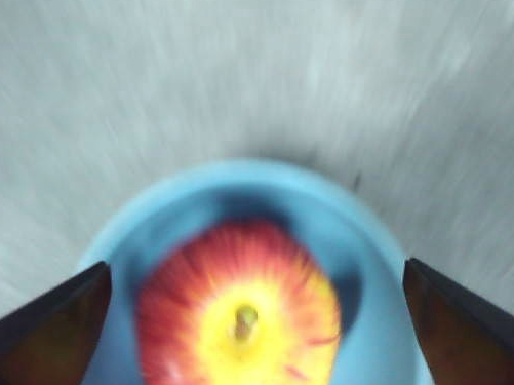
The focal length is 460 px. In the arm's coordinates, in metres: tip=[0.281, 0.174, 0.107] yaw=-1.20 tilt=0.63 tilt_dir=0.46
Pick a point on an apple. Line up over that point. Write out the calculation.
Apple: pixel (241, 331)
Spot straight below the gripper: (264, 276)
Error right in the picture ≈ -0.006 m
Error up in the picture ≈ -0.016 m
Picture right, in the arm's axes = (cos(yaw), sin(yaw)) = (cos(-1.20), sin(-1.20)) = (0.362, -0.932)
Picture up, in the arm's axes = (-sin(yaw), cos(yaw)) = (0.932, 0.362)
Move = error right × picture right + error up × picture up = -0.006 × (0.362, -0.932) + (-0.016) × (0.932, 0.362) = (-0.017, 0.000) m
Goal = tip + move = (0.281, 0.174) + (-0.017, 0.000) = (0.264, 0.174) m
Distance to move = √((-0.017)² + 0.000²) = 0.017 m
Lined up before moving (within 0.02 m)? 0.017 < 0.02, so yes
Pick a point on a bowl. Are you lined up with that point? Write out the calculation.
Bowl: pixel (372, 278)
Spot straight below the gripper: (264, 276)
Error right in the picture ≈ 0.040 m
Error up in the picture ≈ 0.001 m
Picture right, in the arm's axes = (cos(yaw), sin(yaw)) = (cos(-1.20), sin(-1.20)) = (0.362, -0.932)
Picture up, in the arm's axes = (-sin(yaw), cos(yaw)) = (0.932, 0.362)
Move = error right × picture right + error up × picture up = 0.040 × (0.362, -0.932) + 0.001 × (0.932, 0.362) = (0.015, -0.037) m
Goal = tip + move = (0.281, 0.174) + (0.015, -0.037) = (0.296, 0.137) m
Distance to move = √(0.015² + (-0.037)²) = 0.040 m
Lined up (within 0.02 m)? 0.040 ≥ 0.02, so no
